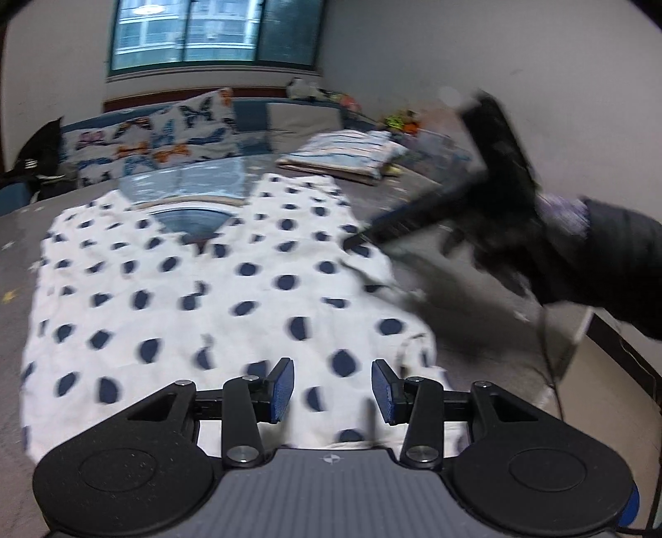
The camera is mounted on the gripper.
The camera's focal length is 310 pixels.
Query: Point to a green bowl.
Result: green bowl not found
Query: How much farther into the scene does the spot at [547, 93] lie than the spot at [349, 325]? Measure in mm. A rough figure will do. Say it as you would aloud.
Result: nine hundred thirty-three millimetres
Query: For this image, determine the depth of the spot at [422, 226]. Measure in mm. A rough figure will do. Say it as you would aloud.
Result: two hundred thirty-four millimetres
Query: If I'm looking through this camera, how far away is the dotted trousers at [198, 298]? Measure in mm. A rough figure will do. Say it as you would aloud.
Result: two hundred fifty millimetres
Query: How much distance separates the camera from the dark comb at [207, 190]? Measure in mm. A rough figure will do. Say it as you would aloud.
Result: no dark comb in view
